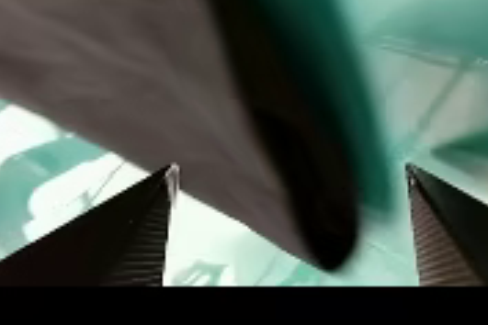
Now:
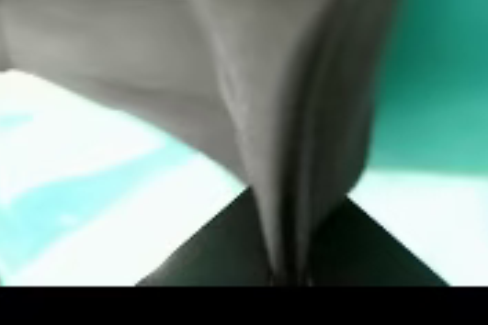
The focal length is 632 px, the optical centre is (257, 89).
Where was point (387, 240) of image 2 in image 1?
on the gripper
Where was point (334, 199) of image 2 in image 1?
on the gripper
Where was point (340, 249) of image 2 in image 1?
on the gripper
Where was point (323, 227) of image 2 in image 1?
on the gripper
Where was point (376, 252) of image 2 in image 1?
on the gripper
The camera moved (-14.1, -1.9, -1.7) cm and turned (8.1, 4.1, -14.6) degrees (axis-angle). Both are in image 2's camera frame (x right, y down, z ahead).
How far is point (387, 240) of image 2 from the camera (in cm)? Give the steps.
Match in image 1: it moves with the camera, so can't triangulate
Estimated depth ≈ 11.9 cm
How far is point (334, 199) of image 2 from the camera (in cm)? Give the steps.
Match in image 1: it moves with the camera, so can't triangulate
Estimated depth ≈ 14.0 cm
